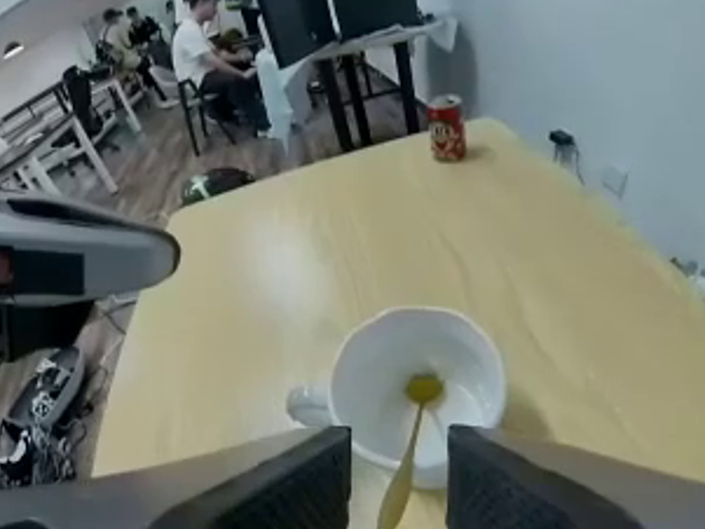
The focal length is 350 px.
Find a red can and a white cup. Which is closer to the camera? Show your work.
Red can: at (448, 129), depth ≈ 47.8 cm
White cup: at (469, 363), depth ≈ 21.6 cm
Compare the depths: 21.6 < 47.8
Closer: white cup
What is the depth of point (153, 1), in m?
3.46
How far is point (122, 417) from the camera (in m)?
0.28
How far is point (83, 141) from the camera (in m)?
2.67
